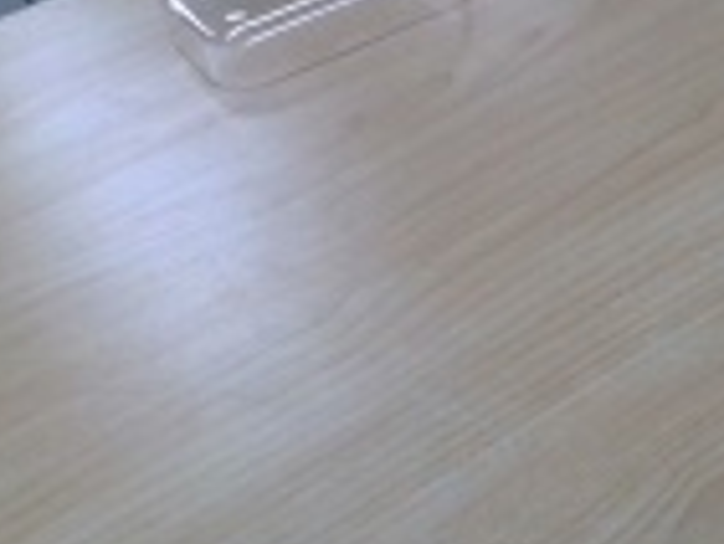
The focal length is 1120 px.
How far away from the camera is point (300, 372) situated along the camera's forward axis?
0.347 m

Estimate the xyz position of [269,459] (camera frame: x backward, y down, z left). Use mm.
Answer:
(-322, 53, 27)

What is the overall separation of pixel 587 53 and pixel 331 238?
0.149m

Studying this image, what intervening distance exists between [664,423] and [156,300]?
0.174 meters

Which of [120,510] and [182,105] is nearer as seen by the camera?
[120,510]

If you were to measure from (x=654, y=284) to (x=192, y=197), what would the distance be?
18.1 centimetres

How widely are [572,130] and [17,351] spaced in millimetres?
218

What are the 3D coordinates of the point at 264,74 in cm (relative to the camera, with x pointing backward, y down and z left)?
(-50.9, -9.2, 4.6)

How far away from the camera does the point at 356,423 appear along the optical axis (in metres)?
0.326

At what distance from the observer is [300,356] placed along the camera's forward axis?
353 mm

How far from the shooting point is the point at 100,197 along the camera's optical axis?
0.449 m

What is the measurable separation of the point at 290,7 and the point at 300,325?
0.227 meters

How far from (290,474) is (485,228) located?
4.71 inches

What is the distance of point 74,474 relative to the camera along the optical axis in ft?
1.083

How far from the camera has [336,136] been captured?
0.454 m

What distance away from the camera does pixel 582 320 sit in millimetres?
343

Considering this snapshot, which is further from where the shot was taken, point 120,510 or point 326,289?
point 326,289

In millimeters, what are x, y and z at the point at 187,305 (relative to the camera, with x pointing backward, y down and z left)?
(-383, 11, 61)

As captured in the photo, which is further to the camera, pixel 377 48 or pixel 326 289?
pixel 377 48

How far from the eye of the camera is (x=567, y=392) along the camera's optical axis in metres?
0.322

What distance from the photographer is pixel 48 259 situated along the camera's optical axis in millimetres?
422

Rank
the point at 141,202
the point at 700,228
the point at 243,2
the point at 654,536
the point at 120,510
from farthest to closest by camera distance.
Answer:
the point at 243,2 > the point at 141,202 > the point at 700,228 > the point at 120,510 > the point at 654,536

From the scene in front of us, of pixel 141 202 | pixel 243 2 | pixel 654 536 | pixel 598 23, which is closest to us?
pixel 654 536
